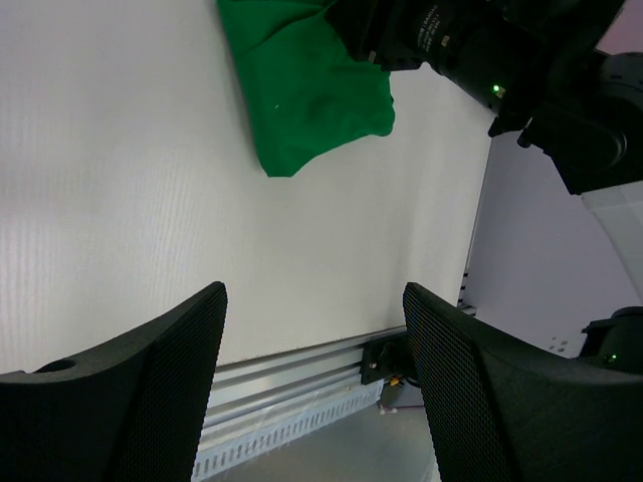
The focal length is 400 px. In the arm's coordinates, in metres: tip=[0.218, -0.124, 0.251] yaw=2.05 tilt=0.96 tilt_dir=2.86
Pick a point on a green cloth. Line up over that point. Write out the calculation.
Green cloth: at (313, 100)
Spot straight below the gripper: (106, 215)
Offset right in the image ≈ 0.195 m
Offset up in the image ≈ 0.098 m
Image right, in the arm's axes = (cos(yaw), sin(yaw)) = (cos(2.05), sin(2.05)) = (-0.461, 0.887)
Image up, in the arm's axes = (-sin(yaw), cos(yaw)) = (-0.887, -0.461)
Move = offset right × image right + offset up × image up = 0.195 × (-0.461, 0.887) + 0.098 × (-0.887, -0.461) = (-0.177, 0.128) m
Target = tip + move = (0.218, -0.124) + (-0.177, 0.128) = (0.041, 0.004) m
Distance to move = √((-0.177)² + 0.128²) = 0.218 m
Lined up before the move (within 0.02 m)? 0.218 ≥ 0.02, so no
